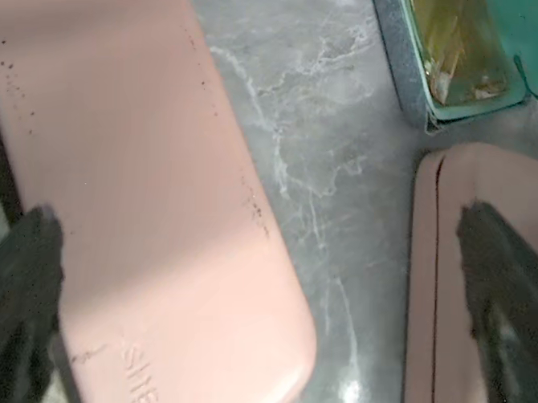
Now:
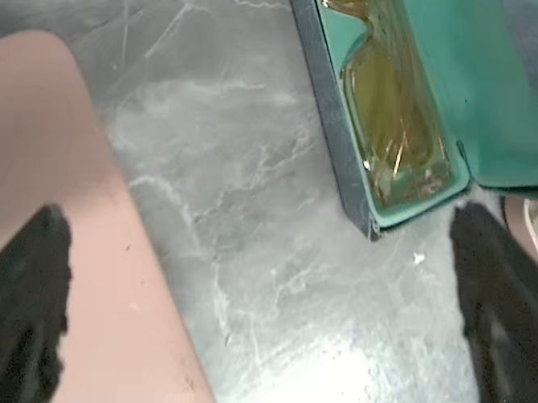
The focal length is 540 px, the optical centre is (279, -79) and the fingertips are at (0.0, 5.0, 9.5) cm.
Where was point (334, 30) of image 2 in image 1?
out of view
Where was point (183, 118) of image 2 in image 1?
[249, 3]
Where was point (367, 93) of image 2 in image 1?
[424, 5]
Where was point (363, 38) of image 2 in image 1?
out of view
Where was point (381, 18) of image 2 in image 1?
out of view
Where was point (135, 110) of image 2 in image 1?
out of view
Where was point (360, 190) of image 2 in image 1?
[418, 85]
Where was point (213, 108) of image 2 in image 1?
out of view
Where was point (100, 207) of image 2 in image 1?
[181, 44]
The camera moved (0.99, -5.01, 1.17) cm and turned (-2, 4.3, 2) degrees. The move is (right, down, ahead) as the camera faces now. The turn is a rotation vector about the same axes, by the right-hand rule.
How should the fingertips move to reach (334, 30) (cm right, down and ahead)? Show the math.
Same point in image 1: out of view, so can't triangulate
Depth by eye ~ 25.0 cm
Right of the camera ~ 2.5 cm
Down from the camera ~ 4.7 cm
Offset = (right, down, depth) - fingertips = (2.5, 4.7, 25.0) - (0.0, 5.0, 9.5) = (2.5, -0.3, 15.5) cm
Would the fingertips close on that exact spot? no
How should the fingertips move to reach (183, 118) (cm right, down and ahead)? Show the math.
Same point in image 1: (249, 3)
Lens distortion: small
Corrected for the turn = (249, 3) rotated by (2, -4.3, -2) degrees = (211, -14)
Parallax in y = -14 - 118 = -132 px
Pixels from centre = -14 - (-79) = 65 px
Depth = (focal length * move down - pixels from centre * move ahead) / parallax = (540 * (-5.01) - 65 * 1.17) / (-132) = (-2705.4 - 76.05) / (-132) = -2781.45 / (-132) = 21.1 cm
Right of the camera ~ -3.8 cm
Down from the camera ~ 7.2 cm
Offset = (right, down, depth) - fingertips = (-3.8, 7.2, 21.1) - (0.0, 5.0, 9.5) = (-3.8, 2.2, 11.6) cm
Would the fingertips close on that exact spot? no
